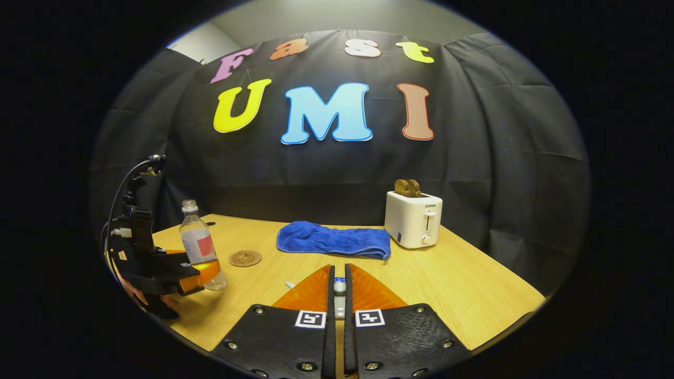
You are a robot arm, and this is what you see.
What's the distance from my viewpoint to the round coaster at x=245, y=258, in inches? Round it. 14in
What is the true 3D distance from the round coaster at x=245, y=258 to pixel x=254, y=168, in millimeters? 443mm
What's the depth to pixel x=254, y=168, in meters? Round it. 0.65m
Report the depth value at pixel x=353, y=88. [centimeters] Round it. 58cm
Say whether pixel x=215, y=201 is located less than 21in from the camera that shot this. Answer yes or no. No
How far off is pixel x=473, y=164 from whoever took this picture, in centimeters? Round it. 52cm
